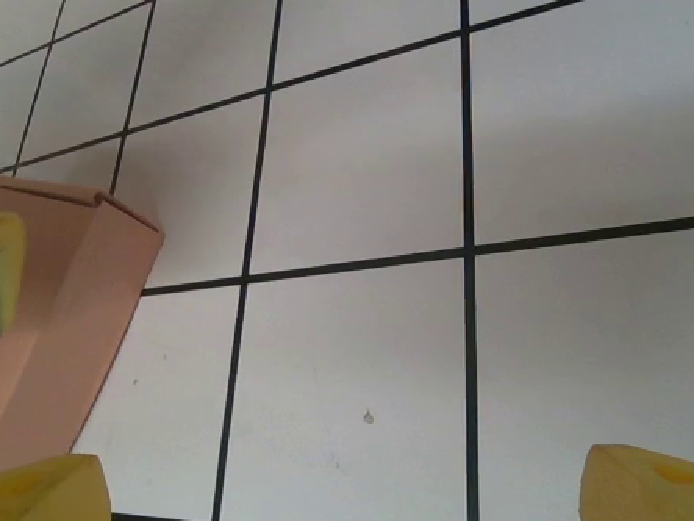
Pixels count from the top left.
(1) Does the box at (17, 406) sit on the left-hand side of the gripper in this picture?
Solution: yes
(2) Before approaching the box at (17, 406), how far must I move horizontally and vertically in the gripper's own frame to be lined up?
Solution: 131 mm to the left, then 97 mm down
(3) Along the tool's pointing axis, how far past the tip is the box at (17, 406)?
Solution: 132 mm
